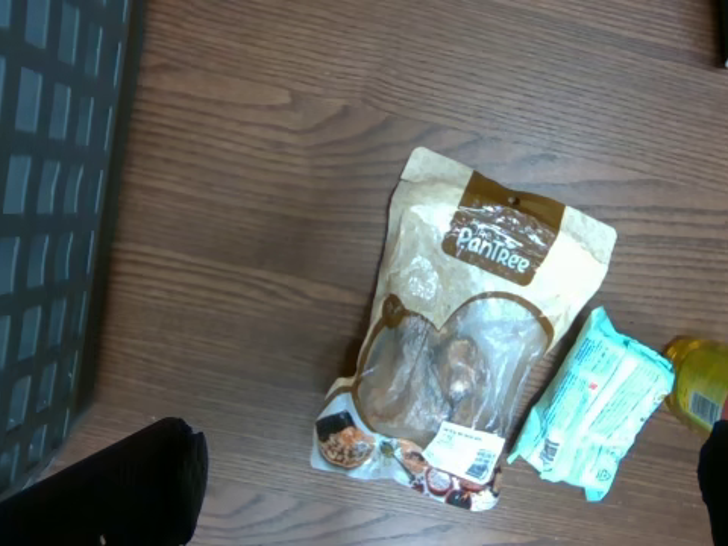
Q1. Which half of the photo would a careless crop have to discard to lose the teal packet located at [607, 392], left or right?
A1. right

Q2. To keep the part of the brown snack bag located at [496, 255] in view, which half of the photo should you cover, the right or left?
A2. left

Q3. Scanning the image from left to right, would you reach the teal packet located at [607, 392] before or after the gripper?
A3. after

